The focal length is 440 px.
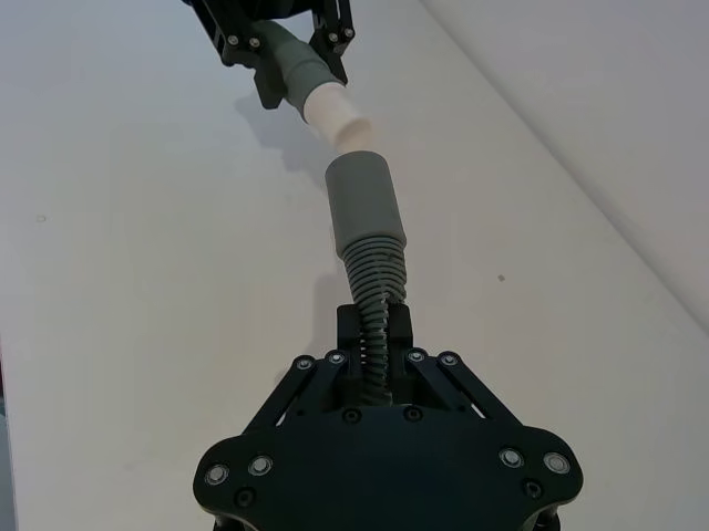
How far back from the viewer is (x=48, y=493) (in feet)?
0.680

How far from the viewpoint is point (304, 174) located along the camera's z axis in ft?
1.230

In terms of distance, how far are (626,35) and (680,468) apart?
14.73 inches

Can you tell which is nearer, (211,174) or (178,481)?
(178,481)

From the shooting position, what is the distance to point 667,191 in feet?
1.357

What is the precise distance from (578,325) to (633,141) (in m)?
0.213

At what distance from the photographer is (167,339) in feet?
0.895

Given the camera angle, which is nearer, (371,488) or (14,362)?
(371,488)

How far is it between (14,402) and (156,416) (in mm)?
72

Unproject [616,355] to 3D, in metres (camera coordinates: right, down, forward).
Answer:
(0.204, 0.071, 0.339)

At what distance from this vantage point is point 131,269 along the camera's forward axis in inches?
11.66

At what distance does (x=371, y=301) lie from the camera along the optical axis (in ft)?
0.554

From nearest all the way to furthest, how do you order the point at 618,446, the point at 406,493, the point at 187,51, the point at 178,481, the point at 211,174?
the point at 406,493, the point at 178,481, the point at 618,446, the point at 211,174, the point at 187,51

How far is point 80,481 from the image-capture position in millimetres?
213

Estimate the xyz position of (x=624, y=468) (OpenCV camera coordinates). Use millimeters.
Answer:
(180, 137, 290)

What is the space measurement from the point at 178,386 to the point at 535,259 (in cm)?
29.8

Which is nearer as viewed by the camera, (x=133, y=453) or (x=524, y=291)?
(x=133, y=453)

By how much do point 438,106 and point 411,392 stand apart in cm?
39.0

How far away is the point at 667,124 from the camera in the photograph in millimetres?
397

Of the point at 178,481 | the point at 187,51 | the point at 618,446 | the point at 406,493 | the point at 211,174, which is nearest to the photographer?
the point at 406,493

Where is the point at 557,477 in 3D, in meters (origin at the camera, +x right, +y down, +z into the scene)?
(0.048, 0.050, 0.102)

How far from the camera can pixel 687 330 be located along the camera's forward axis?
1.212ft

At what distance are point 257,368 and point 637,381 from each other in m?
0.285
